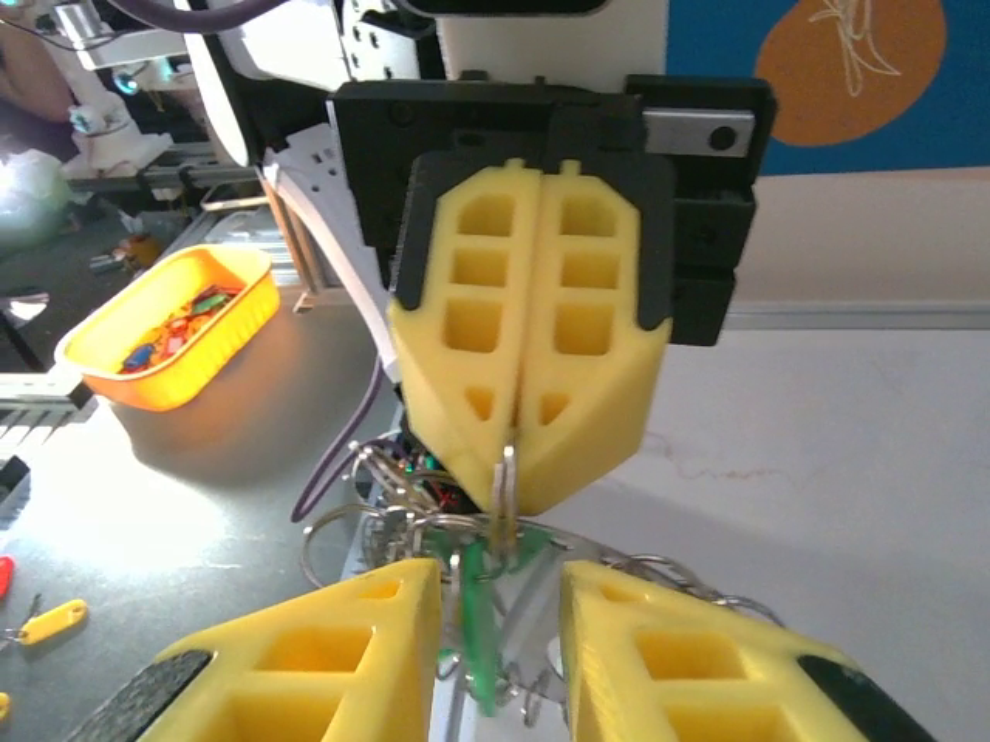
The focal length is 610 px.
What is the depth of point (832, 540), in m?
0.473
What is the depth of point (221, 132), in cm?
42.9
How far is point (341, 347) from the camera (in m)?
0.712
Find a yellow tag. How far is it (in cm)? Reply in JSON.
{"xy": [53, 622], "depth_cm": 48.4}
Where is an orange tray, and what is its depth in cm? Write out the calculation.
Position in the image: (98, 347)
Opposite edges: (97, 392), (265, 255)
Apparent span = sqrt((265 - 97)^2 + (392 - 255)^2) = 217 px
Physical span ≈ 24.4 cm
Depth = focal length * physical span / apparent span = 610 * 24.4 / 217 = 68.6 cm
